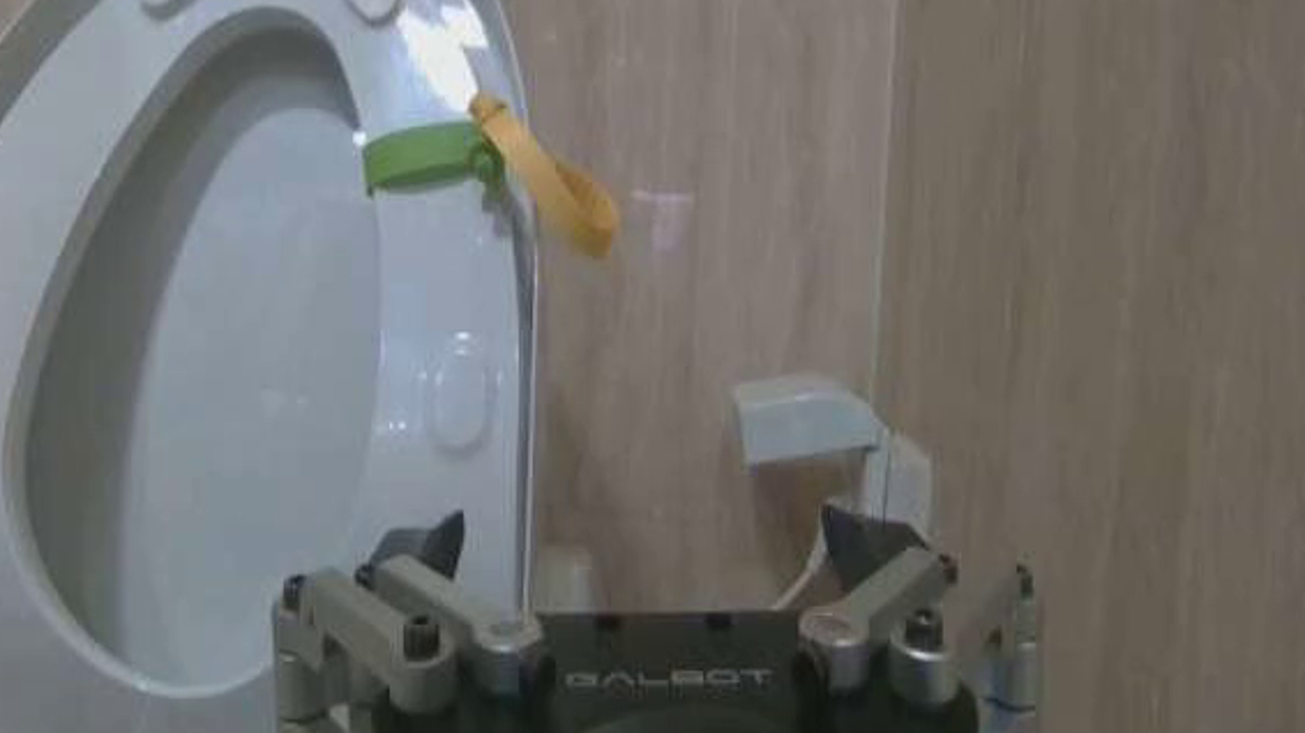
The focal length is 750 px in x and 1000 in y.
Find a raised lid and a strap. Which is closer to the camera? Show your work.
Raised lid: at (217, 319), depth ≈ 46.3 cm
Strap: at (494, 176), depth ≈ 39.7 cm
Compare the depths: 39.7 < 46.3
Closer: strap
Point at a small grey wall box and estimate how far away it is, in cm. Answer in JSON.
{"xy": [810, 418], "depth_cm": 56.8}
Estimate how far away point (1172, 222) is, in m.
0.360
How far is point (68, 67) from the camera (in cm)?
46.5
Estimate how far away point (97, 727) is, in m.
0.388
